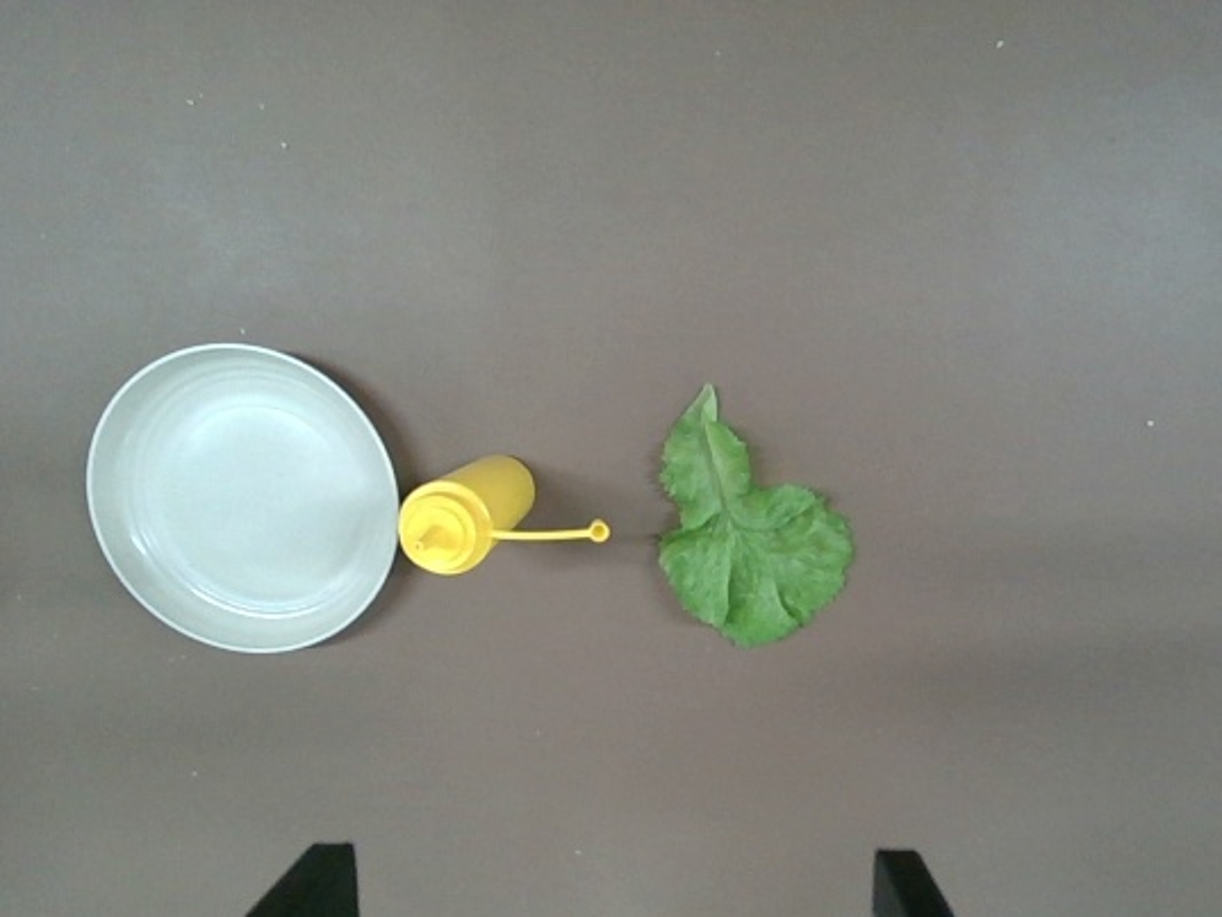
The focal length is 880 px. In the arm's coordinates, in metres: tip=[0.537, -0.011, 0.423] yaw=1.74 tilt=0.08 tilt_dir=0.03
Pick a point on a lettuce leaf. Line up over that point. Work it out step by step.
Lettuce leaf: at (754, 558)
Going straight down, the gripper lands at: (665, 515)
Gap right in the picture ~ 0.058 m
Gap up in the picture ~ -0.028 m
Picture right, in the arm's axes = (cos(yaw), sin(yaw)) = (cos(1.74), sin(1.74)) = (-0.168, 0.986)
Picture up, in the arm's axes = (-sin(yaw), cos(yaw)) = (-0.986, -0.168)
Move = gap right * picture right + gap up * picture up = 0.058 * (-0.168, 0.986) + (-0.028) * (-0.986, -0.168) = (0.018, 0.062) m
Target = tip + move = (0.537, -0.011) + (0.018, 0.062) = (0.555, 0.051) m
Length of the move = sqrt(0.018**2 + 0.062**2) = 0.065 m
Lined up already (within 0.02 m)? 0.065 >= 0.02, so no
